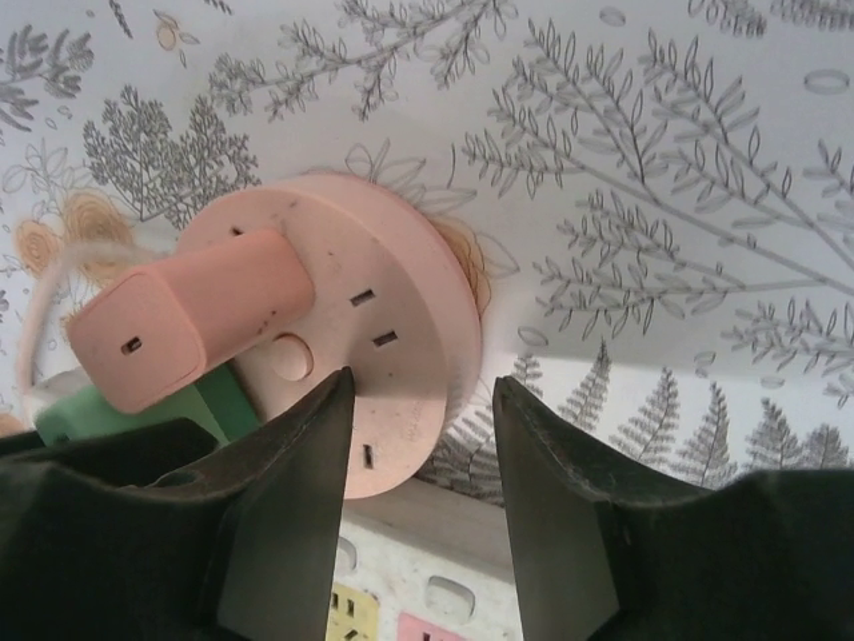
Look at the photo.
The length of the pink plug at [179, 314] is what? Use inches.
around 2.3 in
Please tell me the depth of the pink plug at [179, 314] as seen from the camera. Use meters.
Maybe 0.109 m.
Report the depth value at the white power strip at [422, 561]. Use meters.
0.163 m from the camera.
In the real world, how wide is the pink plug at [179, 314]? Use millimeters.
About 25 mm across.
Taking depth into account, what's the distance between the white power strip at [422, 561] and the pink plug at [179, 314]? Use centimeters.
Estimated: 10.6 cm.
